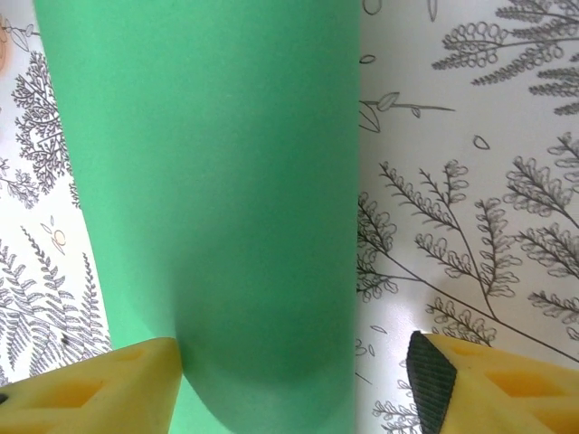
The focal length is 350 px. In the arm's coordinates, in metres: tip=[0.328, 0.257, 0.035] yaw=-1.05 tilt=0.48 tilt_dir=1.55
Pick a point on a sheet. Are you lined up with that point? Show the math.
Sheet: pixel (218, 181)
Going straight down, the gripper lands at: (296, 351)
Gap right in the picture ≈ -0.013 m
Gap up in the picture ≈ 0.046 m
Picture right, in the arm's axes = (cos(yaw), sin(yaw)) = (cos(-1.05), sin(-1.05)) = (0.498, -0.867)
Picture up, in the arm's axes = (-sin(yaw), cos(yaw)) = (0.867, 0.498)
Move = gap right × picture right + gap up × picture up = -0.013 × (0.498, -0.867) + 0.046 × (0.867, 0.498) = (0.033, 0.034) m
Target = tip + move = (0.328, 0.257) + (0.033, 0.034) = (0.361, 0.291) m
Length of the move = √(0.033² + 0.034²) = 0.047 m
Lined up (within 0.02 m)? 0.047 ≥ 0.02, so no
